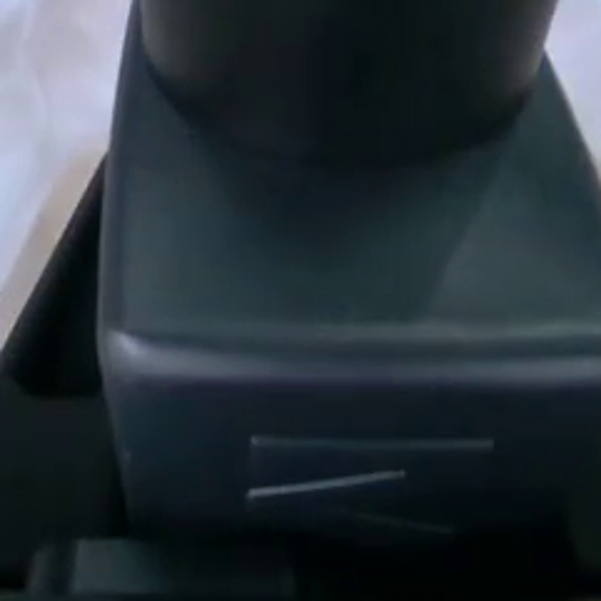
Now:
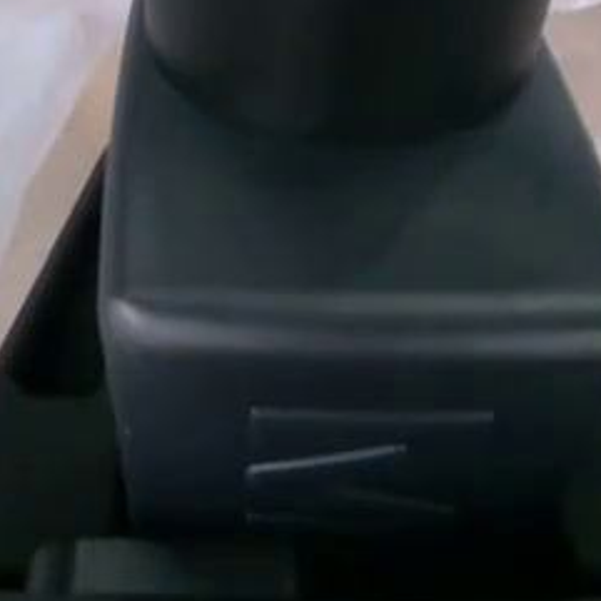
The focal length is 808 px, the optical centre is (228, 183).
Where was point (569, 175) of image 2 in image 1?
on the gripper
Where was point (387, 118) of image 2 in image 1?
on the gripper
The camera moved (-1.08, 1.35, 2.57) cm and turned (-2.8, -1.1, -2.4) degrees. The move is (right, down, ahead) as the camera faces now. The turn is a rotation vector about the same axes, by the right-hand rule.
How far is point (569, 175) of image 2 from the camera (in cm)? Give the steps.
Same point in image 1: it moves with the camera, so can't triangulate
Depth by eye ≈ 6.4 cm
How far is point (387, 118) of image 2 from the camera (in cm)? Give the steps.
Same point in image 1: it moves with the camera, so can't triangulate
Depth by eye ≈ 6.4 cm
